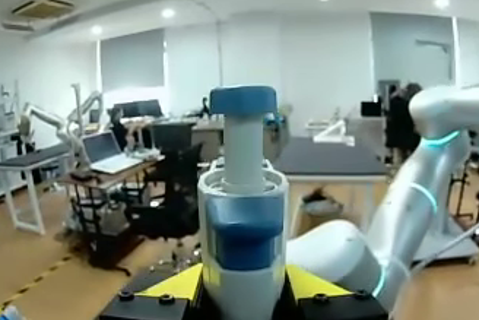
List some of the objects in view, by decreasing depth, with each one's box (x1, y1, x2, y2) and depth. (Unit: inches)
1. computer monitor: [139, 99, 162, 118], 217.3 in
2. computer monitor: [361, 99, 383, 117], 183.3 in
3. computer monitor: [152, 123, 193, 152], 150.2 in
4. computer monitor: [83, 132, 121, 164], 91.1 in
5. laptop: [83, 132, 143, 174], 90.0 in
6. gray top table: [273, 137, 388, 238], 81.1 in
7. black office chair: [127, 145, 202, 272], 68.0 in

